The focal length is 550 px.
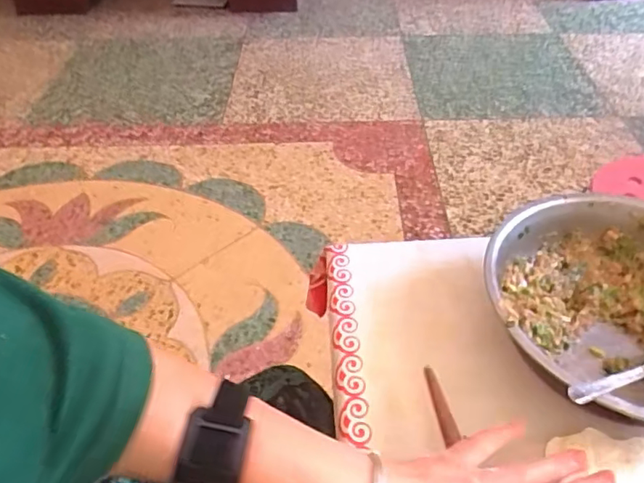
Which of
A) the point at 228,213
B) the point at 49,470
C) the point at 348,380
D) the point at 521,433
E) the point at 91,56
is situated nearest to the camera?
the point at 49,470

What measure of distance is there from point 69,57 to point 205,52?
1.727ft

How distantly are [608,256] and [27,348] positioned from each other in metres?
0.516

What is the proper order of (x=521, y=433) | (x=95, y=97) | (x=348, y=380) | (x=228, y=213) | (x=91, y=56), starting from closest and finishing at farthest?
(x=521, y=433) → (x=348, y=380) → (x=228, y=213) → (x=95, y=97) → (x=91, y=56)

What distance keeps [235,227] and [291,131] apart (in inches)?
19.68

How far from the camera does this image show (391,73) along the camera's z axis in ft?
6.991

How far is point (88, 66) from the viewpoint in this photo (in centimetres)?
216.3

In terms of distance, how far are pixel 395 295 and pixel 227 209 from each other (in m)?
1.077

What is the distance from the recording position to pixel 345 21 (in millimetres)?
2427

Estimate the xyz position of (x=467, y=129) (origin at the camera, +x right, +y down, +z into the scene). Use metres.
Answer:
(0.491, -0.378, 1.820)

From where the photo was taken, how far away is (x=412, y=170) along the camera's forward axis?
5.450 feet

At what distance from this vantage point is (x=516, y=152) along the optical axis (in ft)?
5.788

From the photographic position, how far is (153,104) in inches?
78.22

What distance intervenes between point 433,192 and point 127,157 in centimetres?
96.2

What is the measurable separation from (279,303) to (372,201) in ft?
1.483

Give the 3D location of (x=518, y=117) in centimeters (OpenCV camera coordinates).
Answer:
(68.9, -43.5, 187.7)

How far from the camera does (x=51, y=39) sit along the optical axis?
238.4cm

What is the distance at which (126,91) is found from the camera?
2050 mm

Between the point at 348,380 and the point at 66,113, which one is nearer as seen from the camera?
the point at 348,380

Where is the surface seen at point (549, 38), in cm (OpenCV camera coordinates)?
(100.6, -89.7, 236.0)

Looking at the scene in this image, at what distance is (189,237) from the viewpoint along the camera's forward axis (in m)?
1.513

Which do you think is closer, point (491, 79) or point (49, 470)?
point (49, 470)
